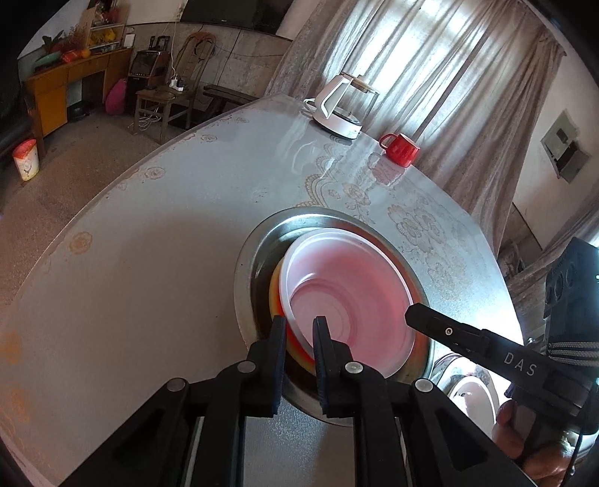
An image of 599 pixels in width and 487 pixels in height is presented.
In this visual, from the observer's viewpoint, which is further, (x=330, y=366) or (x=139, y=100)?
(x=139, y=100)

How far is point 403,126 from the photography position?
1.425m

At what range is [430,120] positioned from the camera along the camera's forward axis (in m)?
1.287

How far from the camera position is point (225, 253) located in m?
0.198

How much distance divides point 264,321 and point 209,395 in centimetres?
6.3

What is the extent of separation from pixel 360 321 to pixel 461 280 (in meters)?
0.340

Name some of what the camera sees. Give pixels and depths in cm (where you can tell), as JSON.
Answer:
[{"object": "yellow bowl", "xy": [275, 296], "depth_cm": 13.1}, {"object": "white kettle", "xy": [343, 109]}, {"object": "steel basin", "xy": [255, 262], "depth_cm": 14.0}, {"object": "red mug", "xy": [401, 150], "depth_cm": 58.1}]

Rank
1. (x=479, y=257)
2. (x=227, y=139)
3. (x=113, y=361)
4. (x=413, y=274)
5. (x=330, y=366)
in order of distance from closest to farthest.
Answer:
1. (x=330, y=366)
2. (x=113, y=361)
3. (x=413, y=274)
4. (x=227, y=139)
5. (x=479, y=257)

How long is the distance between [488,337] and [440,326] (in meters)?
0.040

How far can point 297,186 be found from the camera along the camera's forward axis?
305 millimetres

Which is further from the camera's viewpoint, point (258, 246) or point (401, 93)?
point (401, 93)

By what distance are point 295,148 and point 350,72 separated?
1495 mm

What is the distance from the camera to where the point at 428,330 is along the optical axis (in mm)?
135

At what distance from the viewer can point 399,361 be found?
0.139 metres

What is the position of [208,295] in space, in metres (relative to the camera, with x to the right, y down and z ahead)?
(-0.069, 0.026, 0.169)

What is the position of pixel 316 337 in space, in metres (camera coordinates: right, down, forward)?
(0.009, 0.035, 0.102)

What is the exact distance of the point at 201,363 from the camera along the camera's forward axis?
0.453 ft

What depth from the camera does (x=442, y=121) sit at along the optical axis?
1.260m
